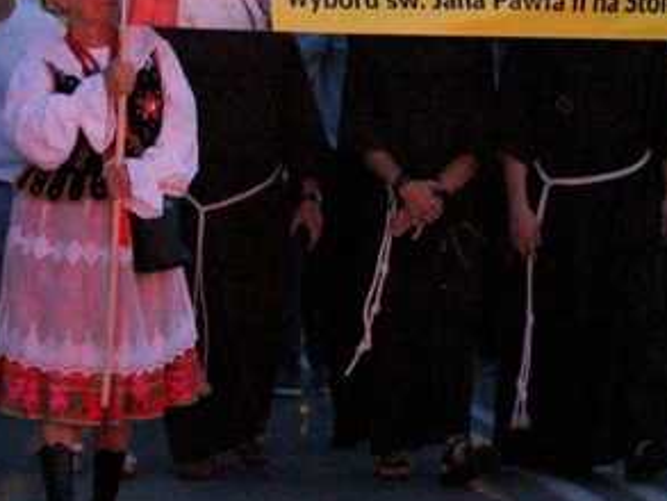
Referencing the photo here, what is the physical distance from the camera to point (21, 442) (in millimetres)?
11164

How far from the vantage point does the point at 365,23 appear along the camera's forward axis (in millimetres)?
9572

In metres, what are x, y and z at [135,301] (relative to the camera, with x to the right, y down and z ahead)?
(-0.64, 0.17, 8.10)

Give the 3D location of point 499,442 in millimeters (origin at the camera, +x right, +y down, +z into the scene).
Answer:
(672, 777, 10181)

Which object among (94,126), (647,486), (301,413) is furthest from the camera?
(301,413)

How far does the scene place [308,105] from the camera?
10.0 metres

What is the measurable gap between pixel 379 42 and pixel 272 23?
0.65m

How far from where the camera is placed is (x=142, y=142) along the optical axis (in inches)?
318

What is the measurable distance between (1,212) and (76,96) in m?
2.43

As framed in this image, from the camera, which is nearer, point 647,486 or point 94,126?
point 94,126

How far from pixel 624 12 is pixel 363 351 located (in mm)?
1713

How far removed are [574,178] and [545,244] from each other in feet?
0.97

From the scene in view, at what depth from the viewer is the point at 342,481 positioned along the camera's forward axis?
392 inches

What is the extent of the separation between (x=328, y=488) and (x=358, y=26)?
179 centimetres

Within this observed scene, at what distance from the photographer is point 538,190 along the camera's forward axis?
10042mm

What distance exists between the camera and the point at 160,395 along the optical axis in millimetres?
8148

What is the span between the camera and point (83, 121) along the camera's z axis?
7881mm

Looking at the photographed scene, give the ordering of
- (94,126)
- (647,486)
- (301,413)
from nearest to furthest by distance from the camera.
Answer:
(94,126) → (647,486) → (301,413)

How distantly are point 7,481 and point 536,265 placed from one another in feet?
7.44

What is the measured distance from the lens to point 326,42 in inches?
496

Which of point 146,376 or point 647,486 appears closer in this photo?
point 146,376

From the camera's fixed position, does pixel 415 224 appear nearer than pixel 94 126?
No

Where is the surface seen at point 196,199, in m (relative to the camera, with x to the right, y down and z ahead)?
(-0.55, -0.21, 10.09)
